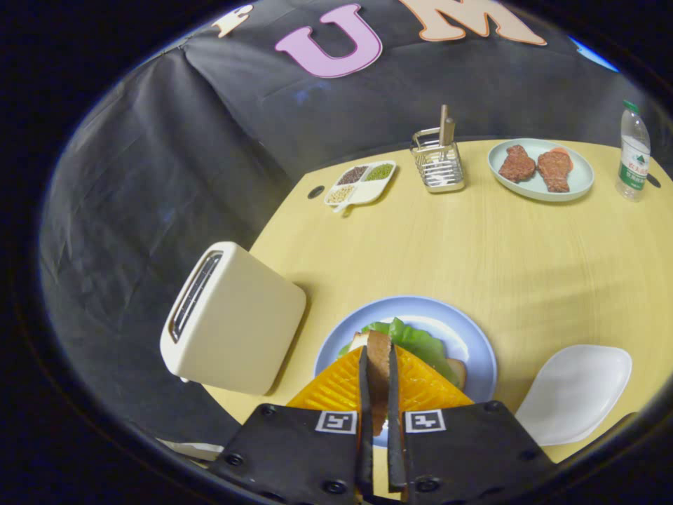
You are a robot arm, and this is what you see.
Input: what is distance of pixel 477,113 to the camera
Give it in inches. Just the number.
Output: 16.0
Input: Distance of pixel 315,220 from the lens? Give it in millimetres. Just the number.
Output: 522
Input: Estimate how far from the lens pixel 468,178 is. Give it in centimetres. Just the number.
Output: 36.1
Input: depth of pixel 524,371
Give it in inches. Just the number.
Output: 5.7
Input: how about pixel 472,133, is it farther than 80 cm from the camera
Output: nope
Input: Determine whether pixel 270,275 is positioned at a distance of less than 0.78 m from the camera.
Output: yep
